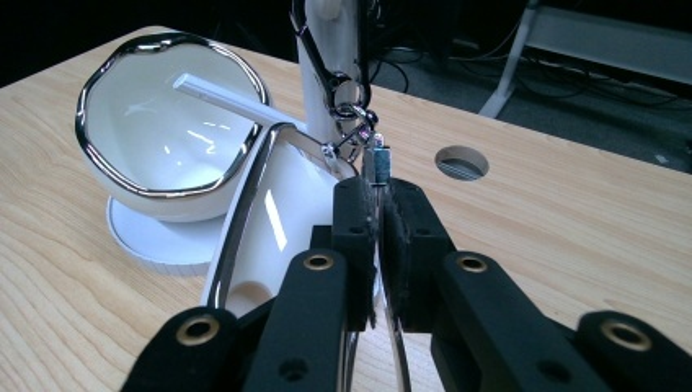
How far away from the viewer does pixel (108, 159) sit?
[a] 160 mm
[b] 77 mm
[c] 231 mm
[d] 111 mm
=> c
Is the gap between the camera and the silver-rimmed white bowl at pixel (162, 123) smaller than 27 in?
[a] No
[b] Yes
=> b
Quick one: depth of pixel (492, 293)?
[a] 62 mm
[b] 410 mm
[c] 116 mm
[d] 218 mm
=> a
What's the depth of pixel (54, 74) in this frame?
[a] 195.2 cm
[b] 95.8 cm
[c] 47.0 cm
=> c
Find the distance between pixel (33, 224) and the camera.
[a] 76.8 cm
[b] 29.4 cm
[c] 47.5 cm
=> b
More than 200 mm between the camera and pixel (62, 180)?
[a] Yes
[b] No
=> a
